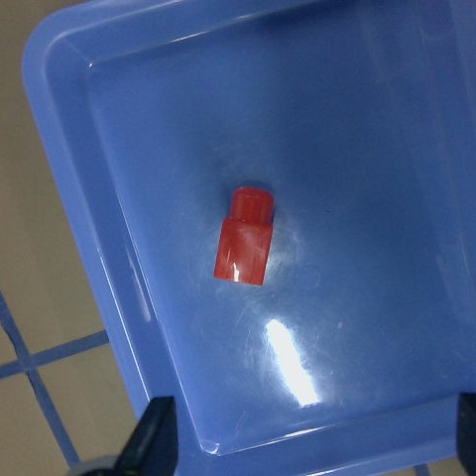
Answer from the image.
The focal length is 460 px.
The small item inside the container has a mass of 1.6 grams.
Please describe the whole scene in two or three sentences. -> A blue tray rests on a tan surface crossed by darker lines, and a small red object with a narrower upper section lies inside it. A bright reflection of light is visible on the floor of the tray. Dark gripper fingers appear at the lower edges of the view.
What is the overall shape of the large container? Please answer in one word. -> Rectangular
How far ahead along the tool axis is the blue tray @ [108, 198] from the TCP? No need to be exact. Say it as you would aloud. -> One hundred forty-two millimetres
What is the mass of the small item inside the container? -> The small item has a mass of 1.6 grams.
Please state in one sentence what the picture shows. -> The picture shows a small red object lying in a blue tray, viewed from above, with parts of a dark gripper at the edges.
